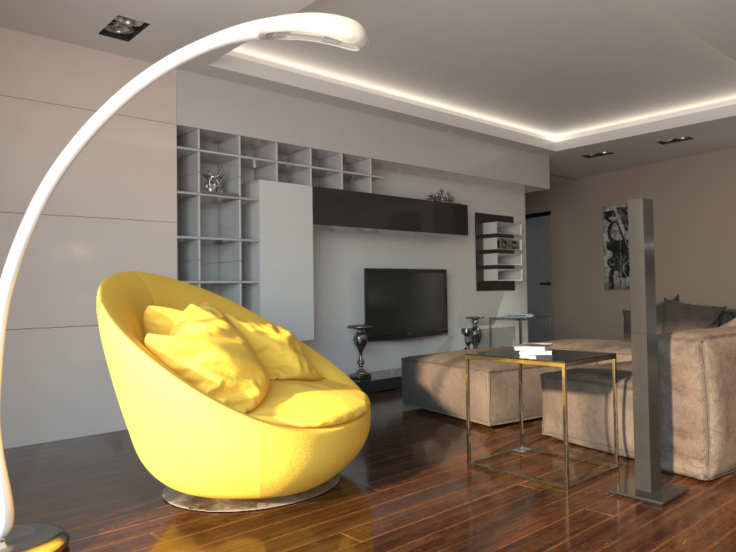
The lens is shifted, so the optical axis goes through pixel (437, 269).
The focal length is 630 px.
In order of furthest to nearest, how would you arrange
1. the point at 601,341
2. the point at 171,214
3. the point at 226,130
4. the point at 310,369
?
the point at 601,341 → the point at 226,130 → the point at 171,214 → the point at 310,369

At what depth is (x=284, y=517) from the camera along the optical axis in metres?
2.50

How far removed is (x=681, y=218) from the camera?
26.1 ft

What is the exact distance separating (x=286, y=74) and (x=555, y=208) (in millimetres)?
5681

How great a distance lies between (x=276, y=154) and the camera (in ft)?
16.6

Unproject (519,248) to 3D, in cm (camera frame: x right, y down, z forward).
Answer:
(98, -26, 754)

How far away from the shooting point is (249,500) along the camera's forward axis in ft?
8.73

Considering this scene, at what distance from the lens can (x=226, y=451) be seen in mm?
2255

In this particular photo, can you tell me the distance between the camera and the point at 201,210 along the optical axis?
4969 millimetres

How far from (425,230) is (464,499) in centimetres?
377

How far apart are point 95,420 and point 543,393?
2.85 m

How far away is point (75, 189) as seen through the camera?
4.02m

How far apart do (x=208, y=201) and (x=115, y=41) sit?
1.31 meters

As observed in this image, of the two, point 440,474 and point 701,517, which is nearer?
point 701,517

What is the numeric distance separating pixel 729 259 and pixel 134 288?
6.62 m

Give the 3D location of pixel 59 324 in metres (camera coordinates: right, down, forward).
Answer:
(-2.35, 0.34, 3.93)

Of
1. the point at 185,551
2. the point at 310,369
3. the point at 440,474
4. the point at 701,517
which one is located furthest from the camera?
the point at 310,369

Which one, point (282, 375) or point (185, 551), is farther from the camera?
point (282, 375)

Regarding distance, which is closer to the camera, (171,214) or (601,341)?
(171,214)

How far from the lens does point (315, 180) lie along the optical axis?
5.74m

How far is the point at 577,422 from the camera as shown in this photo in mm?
3478

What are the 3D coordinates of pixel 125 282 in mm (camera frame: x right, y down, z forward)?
(-1410, 56, 2856)

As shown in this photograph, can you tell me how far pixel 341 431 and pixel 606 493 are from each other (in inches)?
46.1
